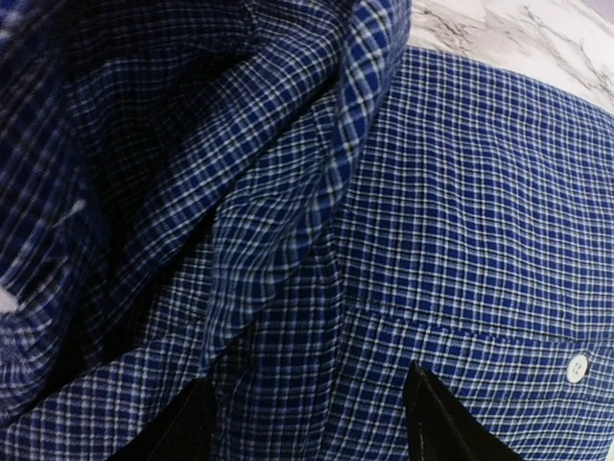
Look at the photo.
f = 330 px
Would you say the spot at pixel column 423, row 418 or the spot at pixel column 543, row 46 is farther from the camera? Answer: The spot at pixel column 543, row 46.
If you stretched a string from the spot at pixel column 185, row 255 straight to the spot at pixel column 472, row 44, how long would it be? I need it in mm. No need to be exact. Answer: 195 millimeters.
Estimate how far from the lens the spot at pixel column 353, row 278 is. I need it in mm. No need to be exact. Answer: 123 millimeters.
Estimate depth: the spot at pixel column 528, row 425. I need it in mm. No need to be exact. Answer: 93 millimeters.
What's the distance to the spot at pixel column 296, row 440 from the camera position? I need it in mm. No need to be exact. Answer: 99 millimeters.
